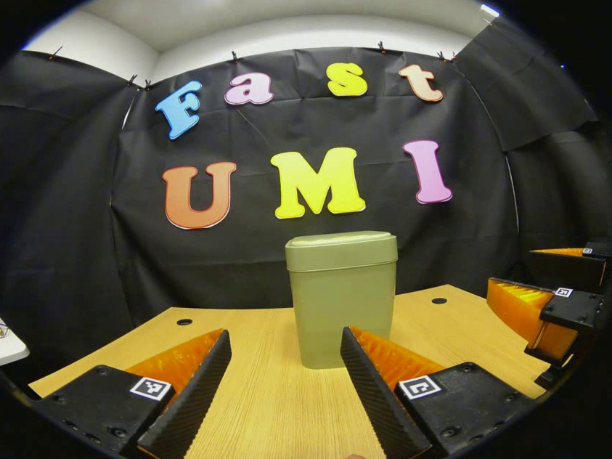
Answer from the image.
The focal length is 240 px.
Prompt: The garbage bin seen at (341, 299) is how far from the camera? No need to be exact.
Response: Looks like 14 in.

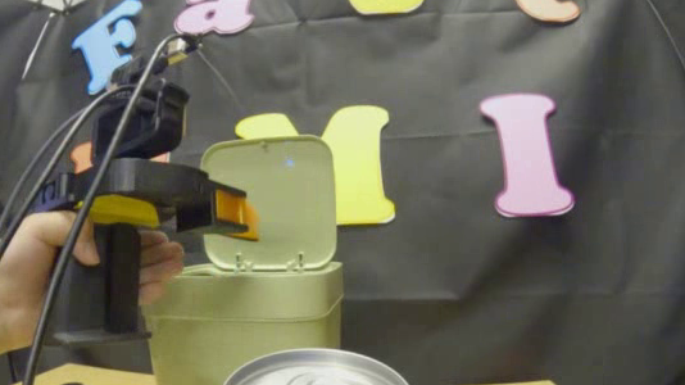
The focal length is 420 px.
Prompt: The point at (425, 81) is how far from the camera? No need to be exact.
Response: Looks like 35 in.

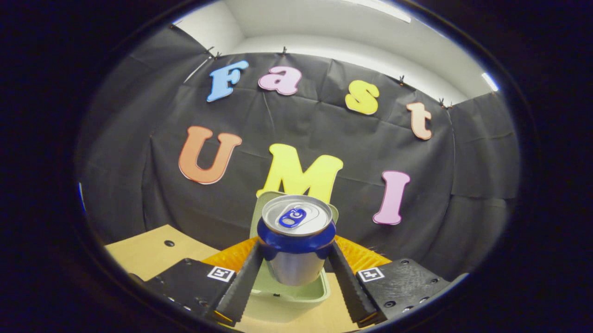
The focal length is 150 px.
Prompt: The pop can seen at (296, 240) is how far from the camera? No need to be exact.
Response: Looks like 4 in.

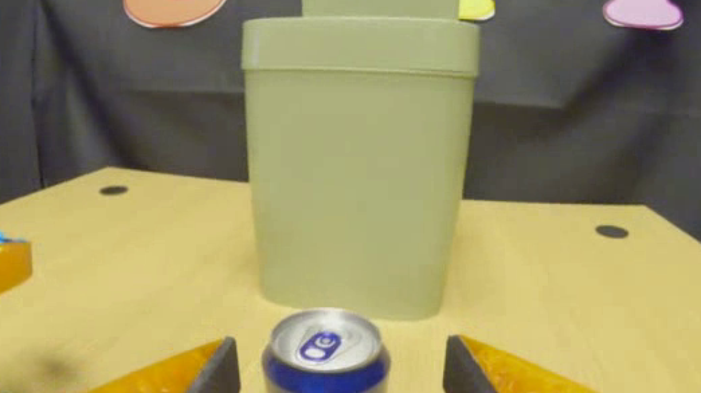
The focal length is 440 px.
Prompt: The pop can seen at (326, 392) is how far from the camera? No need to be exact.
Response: Looks like 7 in.

